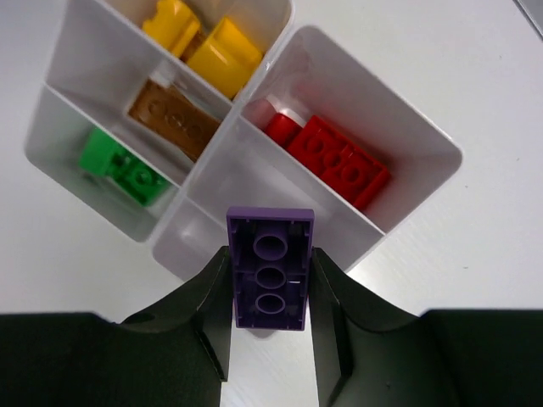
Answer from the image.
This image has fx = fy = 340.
In camera coordinates, the point at x=333, y=317 has a depth of 81 mm.
In camera coordinates, the point at x=491, y=306 has a depth of 288 mm.
In camera coordinates, the point at x=363, y=308 has a depth of 81 mm.
In camera coordinates, the point at x=239, y=323 has a depth of 148 mm.
In camera coordinates, the point at x=474, y=258 has a depth of 284 mm.
In camera coordinates, the point at x=472, y=208 has a depth of 282 mm.
Along the camera's viewing axis, the point at x=483, y=275 is 286 mm out.
The straight-line distance between the point at x=474, y=258 and the point at x=472, y=208 is 43 mm.
